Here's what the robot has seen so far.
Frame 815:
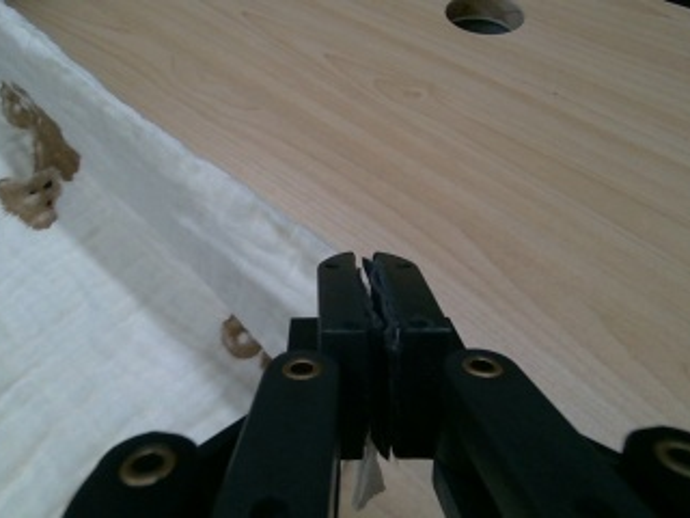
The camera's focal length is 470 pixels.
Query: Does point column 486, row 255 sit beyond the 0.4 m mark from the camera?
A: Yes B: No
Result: B
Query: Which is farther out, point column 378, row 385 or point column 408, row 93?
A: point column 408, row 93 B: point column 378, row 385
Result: A
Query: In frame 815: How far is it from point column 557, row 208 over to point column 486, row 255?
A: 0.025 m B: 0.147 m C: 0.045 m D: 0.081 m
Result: C
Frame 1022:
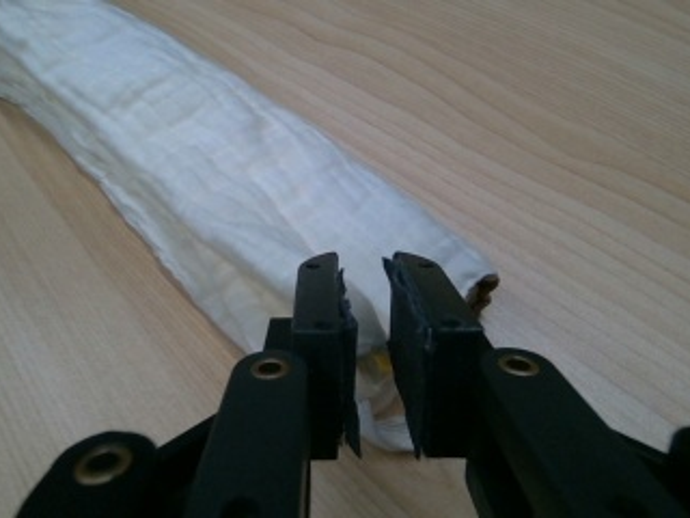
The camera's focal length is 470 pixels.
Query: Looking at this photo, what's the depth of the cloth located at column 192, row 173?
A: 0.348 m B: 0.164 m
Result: B
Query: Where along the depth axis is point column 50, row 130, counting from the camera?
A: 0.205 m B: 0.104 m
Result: A
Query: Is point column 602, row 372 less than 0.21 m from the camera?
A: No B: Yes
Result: B
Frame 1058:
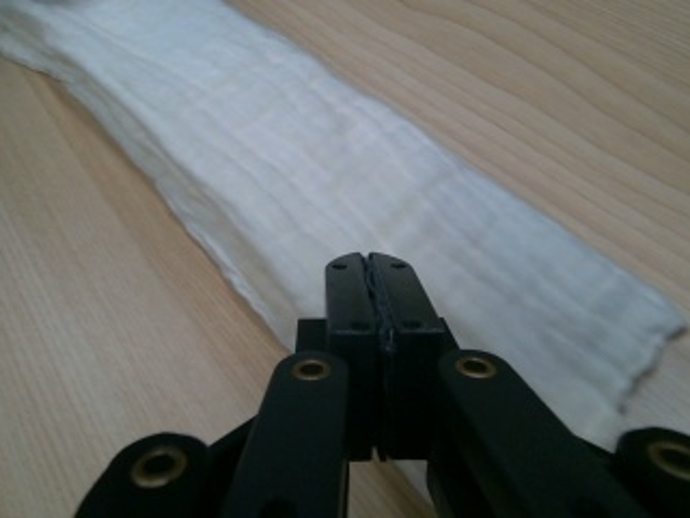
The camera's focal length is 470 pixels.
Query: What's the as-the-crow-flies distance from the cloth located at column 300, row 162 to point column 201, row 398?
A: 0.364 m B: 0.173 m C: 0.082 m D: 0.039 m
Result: C
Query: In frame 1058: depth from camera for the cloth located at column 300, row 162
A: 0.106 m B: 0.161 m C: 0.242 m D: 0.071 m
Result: B
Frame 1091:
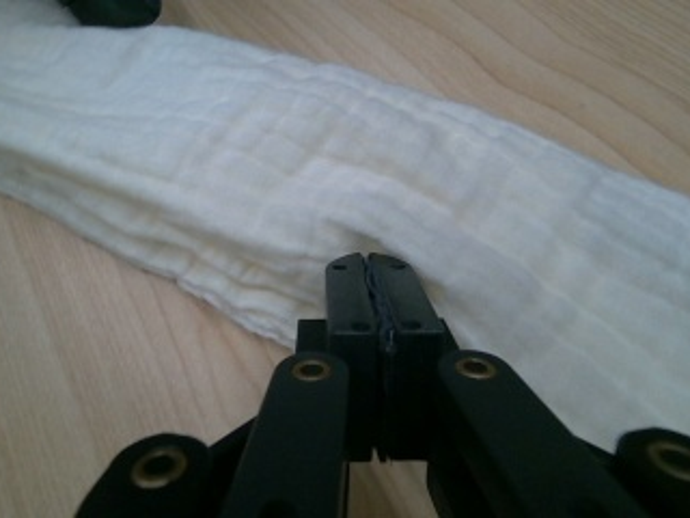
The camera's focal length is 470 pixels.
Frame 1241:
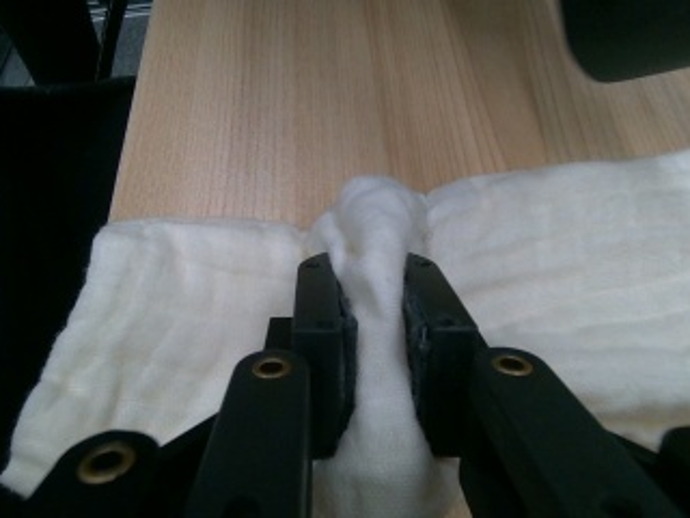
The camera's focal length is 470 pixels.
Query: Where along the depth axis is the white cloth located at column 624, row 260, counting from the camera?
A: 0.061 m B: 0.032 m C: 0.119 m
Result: C
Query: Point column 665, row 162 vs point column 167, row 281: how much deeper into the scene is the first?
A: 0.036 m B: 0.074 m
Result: A
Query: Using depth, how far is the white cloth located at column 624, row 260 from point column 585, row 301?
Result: 0.016 m
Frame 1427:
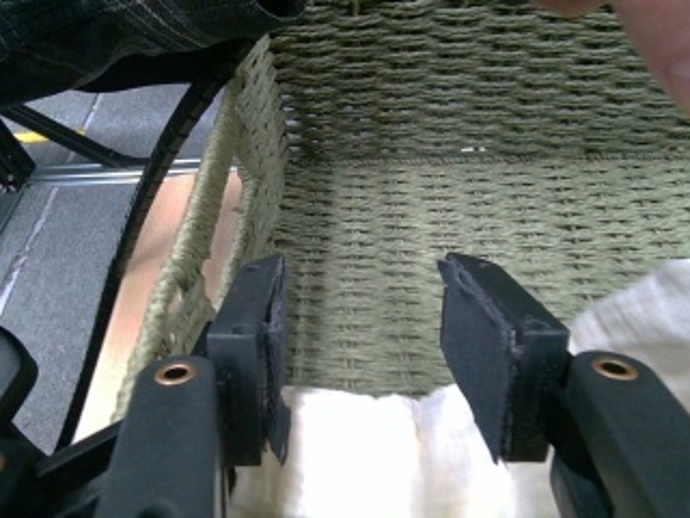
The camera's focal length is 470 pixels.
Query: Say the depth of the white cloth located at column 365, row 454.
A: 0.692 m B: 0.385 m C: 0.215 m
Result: C
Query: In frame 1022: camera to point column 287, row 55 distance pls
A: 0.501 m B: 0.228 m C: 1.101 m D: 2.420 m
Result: B
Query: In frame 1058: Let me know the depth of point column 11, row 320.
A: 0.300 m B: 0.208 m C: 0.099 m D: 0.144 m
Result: D
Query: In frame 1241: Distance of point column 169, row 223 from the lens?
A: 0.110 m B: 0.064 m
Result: A
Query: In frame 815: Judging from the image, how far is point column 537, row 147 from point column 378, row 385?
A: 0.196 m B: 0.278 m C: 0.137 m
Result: A
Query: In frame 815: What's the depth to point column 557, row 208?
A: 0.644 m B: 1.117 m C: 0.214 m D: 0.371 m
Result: C
